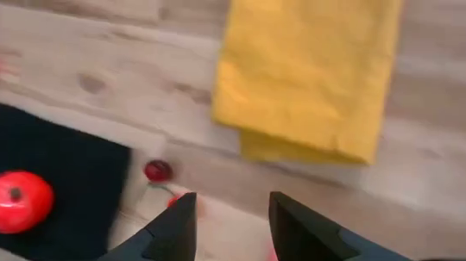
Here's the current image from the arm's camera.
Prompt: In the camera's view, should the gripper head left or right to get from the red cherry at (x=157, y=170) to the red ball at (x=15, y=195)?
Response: left

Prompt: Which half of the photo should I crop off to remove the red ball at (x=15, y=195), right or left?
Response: left

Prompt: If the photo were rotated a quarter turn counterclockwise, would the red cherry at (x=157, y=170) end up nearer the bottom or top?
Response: bottom

